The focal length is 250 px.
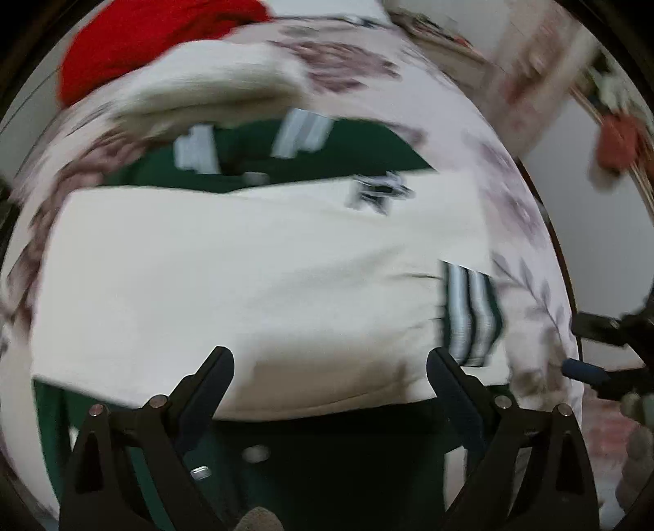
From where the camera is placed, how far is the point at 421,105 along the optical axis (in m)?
0.348

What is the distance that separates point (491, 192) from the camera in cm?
28.0

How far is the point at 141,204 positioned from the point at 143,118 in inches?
5.93

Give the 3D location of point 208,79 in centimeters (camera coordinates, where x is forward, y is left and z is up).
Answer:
(19.0, 13.2, 21.9)

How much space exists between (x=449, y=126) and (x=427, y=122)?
0.140 feet

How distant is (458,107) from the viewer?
1.193 feet

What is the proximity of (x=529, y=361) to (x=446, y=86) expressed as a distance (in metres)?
0.557

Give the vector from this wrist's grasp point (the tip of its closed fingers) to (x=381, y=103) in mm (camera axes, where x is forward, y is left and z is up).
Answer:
(208, -89, 323)

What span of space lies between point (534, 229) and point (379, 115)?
11.24 inches

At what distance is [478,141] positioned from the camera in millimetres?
325

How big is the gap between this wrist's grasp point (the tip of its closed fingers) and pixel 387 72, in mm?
550

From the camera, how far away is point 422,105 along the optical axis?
0.348m

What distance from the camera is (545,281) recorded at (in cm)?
23.8

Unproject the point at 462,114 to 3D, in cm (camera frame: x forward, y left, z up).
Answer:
(35.5, -25.6, 31.1)

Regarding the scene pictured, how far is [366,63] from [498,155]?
0.349 metres

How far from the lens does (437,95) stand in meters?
0.373

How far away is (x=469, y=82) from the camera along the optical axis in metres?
0.868

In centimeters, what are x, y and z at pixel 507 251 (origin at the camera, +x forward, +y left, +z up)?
(24.5, -21.4, 3.1)

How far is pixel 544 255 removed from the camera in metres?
0.252

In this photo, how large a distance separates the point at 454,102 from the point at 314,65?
293mm
